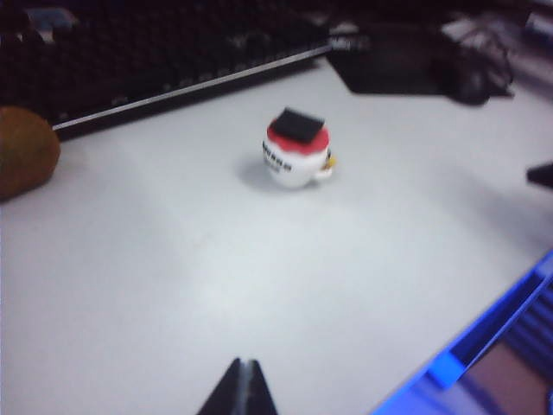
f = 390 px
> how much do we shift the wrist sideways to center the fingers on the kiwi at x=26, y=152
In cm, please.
16.9 cm left
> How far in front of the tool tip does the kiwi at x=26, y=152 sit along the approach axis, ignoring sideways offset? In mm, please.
About 188 mm
